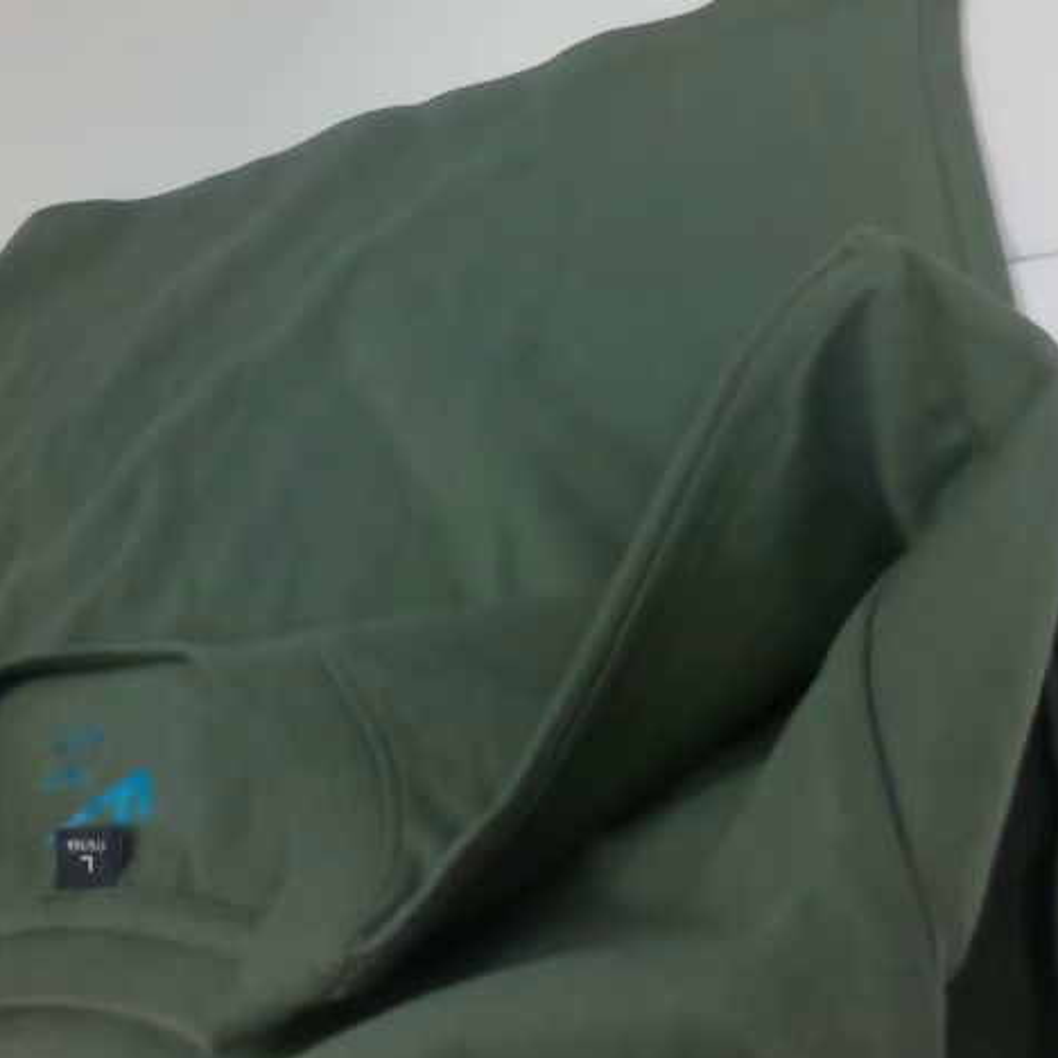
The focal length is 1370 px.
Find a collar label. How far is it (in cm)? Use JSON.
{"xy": [87, 857], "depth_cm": 32.1}
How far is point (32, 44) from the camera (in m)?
0.793
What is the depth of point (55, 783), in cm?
34.3
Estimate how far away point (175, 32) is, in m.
0.703
